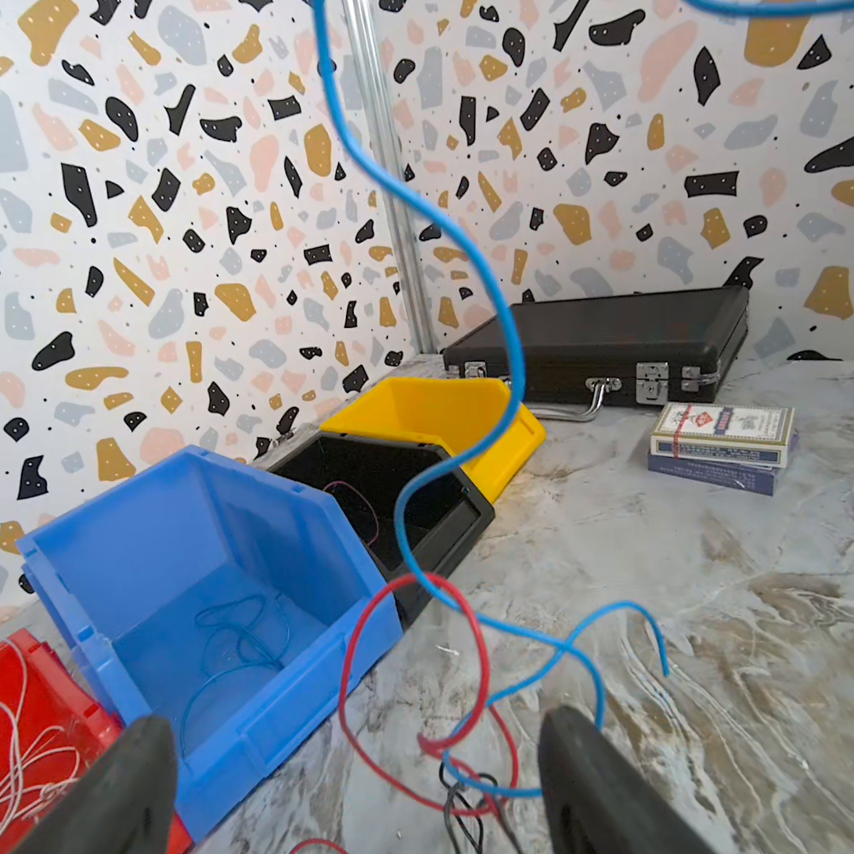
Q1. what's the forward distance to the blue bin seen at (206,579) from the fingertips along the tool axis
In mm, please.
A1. 310 millimeters

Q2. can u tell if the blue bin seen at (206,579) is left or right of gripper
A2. left

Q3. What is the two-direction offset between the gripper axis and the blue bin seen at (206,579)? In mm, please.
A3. left by 137 millimeters; down by 237 millimeters

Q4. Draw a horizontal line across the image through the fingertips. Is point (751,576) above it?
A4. yes

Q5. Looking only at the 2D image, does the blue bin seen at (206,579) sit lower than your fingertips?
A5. no

